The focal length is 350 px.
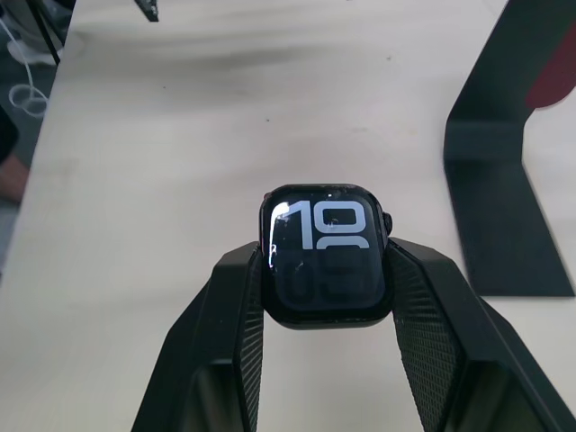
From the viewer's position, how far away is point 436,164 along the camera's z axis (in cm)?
22.7

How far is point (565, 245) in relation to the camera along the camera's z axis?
19.4 centimetres

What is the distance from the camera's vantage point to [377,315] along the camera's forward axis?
0.09 metres

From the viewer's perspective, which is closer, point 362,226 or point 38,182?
point 362,226

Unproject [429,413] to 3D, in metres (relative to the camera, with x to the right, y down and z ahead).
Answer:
(0.029, 0.041, 0.071)

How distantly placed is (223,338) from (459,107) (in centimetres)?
21.1

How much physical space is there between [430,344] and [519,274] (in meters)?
0.15

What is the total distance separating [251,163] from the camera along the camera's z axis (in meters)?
0.22

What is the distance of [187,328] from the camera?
0.06m

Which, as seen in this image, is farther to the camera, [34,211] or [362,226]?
[34,211]

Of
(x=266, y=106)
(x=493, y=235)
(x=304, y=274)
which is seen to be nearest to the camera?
(x=304, y=274)

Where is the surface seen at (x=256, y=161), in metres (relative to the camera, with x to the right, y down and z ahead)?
(-0.021, -0.034, 0.225)

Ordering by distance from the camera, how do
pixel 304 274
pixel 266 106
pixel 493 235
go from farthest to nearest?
1. pixel 266 106
2. pixel 493 235
3. pixel 304 274

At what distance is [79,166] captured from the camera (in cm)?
22.6

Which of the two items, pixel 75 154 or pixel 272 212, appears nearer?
pixel 272 212

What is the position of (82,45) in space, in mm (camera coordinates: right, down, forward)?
(-173, -143, 292)

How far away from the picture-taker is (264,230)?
0.311 feet

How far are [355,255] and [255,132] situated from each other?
16.8 cm

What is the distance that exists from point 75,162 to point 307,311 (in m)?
0.21

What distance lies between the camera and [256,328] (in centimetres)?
7.9

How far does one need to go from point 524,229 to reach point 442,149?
7.0 centimetres

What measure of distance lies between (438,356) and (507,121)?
206 mm

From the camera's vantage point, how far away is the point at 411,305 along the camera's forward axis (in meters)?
0.08
